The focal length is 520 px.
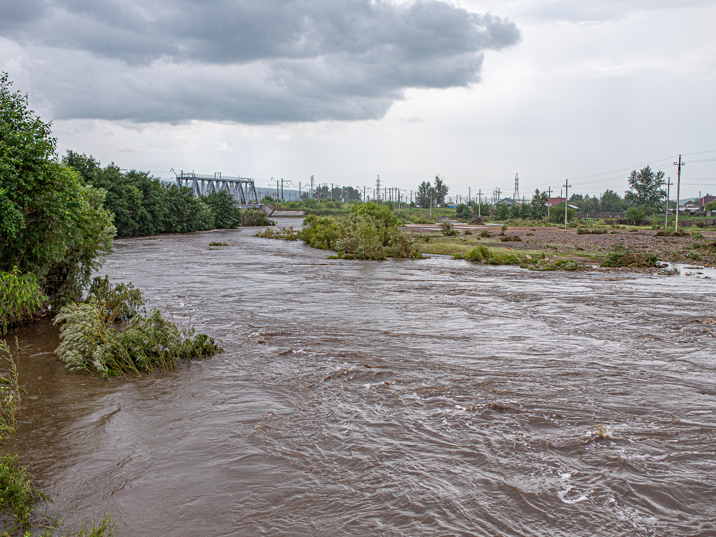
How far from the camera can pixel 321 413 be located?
7.31 m

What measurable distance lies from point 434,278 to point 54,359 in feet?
48.1

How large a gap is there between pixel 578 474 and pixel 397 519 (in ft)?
6.94

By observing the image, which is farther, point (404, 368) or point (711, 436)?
point (404, 368)

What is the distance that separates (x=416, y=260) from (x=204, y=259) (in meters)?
11.9

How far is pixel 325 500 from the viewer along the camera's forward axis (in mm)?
5179

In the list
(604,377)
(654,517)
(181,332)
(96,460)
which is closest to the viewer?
(654,517)

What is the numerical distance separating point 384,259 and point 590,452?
78.0 ft

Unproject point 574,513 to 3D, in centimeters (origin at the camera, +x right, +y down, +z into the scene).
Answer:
(205, 232, 483)

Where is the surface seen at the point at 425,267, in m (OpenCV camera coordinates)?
(3.38, -0.03, 25.94)

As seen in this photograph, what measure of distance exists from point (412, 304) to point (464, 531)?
36.7 ft

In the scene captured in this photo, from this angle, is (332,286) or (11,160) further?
(332,286)

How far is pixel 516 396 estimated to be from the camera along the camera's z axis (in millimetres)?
7770

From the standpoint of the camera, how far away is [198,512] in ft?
16.4

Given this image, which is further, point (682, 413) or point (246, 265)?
point (246, 265)

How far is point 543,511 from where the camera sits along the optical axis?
4882 millimetres

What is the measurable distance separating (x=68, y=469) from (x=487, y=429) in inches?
191

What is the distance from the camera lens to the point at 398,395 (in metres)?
7.97

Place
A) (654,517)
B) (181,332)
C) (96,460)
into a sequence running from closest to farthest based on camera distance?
1. (654,517)
2. (96,460)
3. (181,332)

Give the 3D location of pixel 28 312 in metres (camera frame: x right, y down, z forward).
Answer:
(-7.43, 1.01, 12.30)

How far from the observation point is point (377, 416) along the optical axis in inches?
284

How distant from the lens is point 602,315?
1371 cm

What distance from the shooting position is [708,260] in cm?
2687
